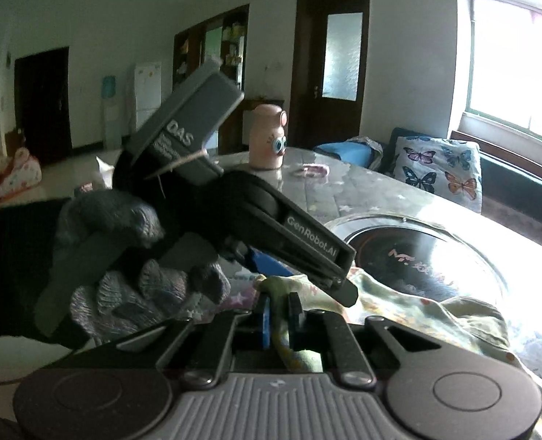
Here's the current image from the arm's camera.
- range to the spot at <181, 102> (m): 0.13
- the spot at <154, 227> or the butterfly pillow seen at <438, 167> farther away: butterfly pillow seen at <438, 167>
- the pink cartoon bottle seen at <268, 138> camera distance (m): 0.62
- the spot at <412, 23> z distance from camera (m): 1.51
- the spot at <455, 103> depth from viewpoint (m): 1.60
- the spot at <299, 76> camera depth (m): 2.64
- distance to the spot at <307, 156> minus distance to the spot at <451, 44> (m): -0.55
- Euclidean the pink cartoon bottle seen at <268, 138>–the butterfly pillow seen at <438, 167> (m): 1.34
